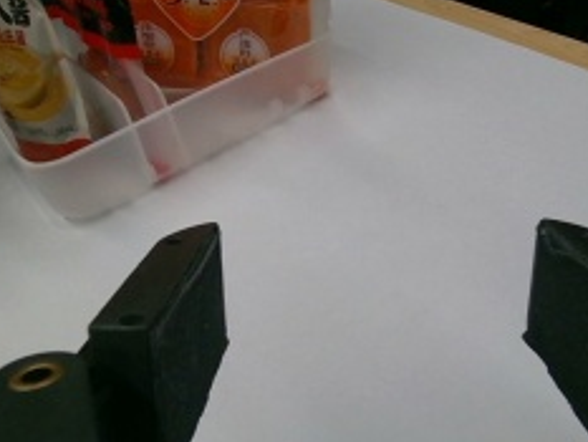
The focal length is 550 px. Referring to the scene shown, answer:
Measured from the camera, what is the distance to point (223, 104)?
0.354 meters

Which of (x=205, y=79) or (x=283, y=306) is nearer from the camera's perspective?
(x=283, y=306)

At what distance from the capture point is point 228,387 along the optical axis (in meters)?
0.247

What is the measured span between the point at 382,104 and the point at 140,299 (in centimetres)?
34.9

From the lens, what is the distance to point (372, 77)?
0.431 m

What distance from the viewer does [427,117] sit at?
381 millimetres

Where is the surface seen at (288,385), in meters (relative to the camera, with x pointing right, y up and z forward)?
(-0.002, -0.073, 0.244)

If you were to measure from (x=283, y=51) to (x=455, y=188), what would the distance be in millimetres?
160

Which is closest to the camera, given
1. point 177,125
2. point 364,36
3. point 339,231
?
point 339,231

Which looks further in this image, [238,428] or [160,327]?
[238,428]

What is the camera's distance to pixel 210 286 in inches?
3.62

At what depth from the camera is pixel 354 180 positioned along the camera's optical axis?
0.341 m

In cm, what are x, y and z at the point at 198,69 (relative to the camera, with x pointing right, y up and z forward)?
(-6.8, 10.9, 40.2)

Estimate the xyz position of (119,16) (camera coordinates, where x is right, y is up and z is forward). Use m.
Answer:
(-0.093, 0.110, 0.302)

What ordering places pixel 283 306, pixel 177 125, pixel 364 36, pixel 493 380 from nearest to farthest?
pixel 493 380
pixel 283 306
pixel 177 125
pixel 364 36

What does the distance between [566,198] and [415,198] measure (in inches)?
3.40

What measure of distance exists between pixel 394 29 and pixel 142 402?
1.555ft

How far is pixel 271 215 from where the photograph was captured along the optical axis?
1.075 feet

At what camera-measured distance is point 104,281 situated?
0.306 metres

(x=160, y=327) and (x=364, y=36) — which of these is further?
(x=364, y=36)

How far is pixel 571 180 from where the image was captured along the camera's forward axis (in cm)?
31.5

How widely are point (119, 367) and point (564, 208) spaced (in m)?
0.290

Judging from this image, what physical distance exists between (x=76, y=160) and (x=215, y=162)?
0.092 metres
